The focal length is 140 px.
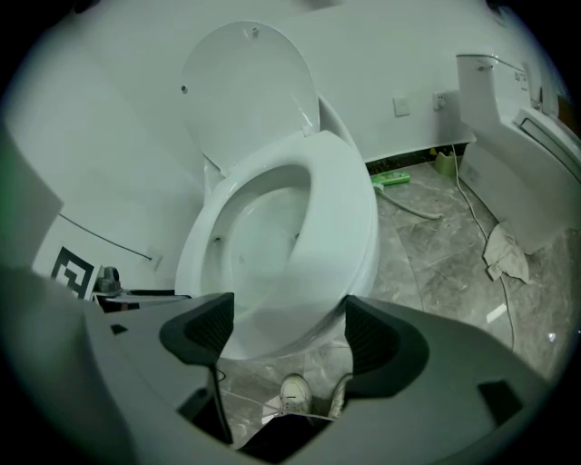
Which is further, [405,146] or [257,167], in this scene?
[405,146]

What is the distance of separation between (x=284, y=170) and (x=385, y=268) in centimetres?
46.6

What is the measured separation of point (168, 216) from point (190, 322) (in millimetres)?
866

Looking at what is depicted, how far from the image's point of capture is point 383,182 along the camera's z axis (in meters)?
0.609

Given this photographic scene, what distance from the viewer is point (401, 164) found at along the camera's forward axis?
0.628 metres

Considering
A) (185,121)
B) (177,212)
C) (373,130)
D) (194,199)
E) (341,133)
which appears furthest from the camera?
(194,199)

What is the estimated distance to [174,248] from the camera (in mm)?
613

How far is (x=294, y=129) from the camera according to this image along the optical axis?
29.2 centimetres

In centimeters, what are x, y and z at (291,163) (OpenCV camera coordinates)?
(0.4, -13.1, 25.4)

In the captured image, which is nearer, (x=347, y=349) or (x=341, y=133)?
(x=341, y=133)

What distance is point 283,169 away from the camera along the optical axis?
28.7 centimetres

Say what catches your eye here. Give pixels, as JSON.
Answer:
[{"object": "lid", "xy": [244, 92]}, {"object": "seat", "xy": [349, 210]}]

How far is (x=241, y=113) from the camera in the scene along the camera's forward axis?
28.1 cm

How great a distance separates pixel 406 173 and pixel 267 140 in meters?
0.733

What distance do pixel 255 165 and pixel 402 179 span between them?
2.371ft

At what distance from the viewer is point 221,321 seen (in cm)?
6.4

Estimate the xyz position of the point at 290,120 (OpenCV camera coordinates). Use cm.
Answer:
(0.2, -26.4, 27.9)

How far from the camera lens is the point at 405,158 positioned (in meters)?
0.594
